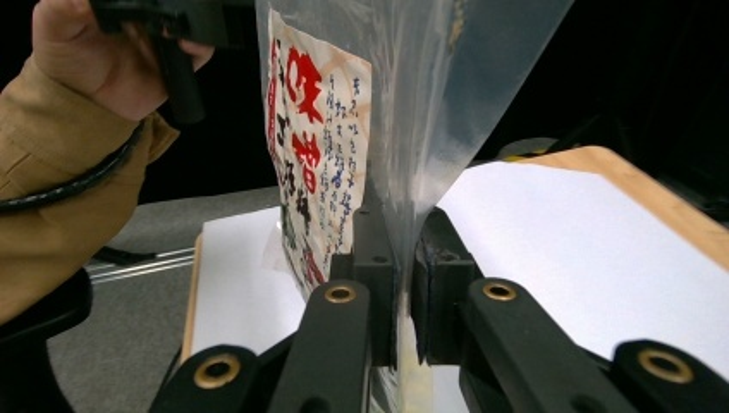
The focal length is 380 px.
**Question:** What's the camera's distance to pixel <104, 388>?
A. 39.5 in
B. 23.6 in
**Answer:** A

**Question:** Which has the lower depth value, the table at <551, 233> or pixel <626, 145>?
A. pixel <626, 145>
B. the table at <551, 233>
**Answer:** B

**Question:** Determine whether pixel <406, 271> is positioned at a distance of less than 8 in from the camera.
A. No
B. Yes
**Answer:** B

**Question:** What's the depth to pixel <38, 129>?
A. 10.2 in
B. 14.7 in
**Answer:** A

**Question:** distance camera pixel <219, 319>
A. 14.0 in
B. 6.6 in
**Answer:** A

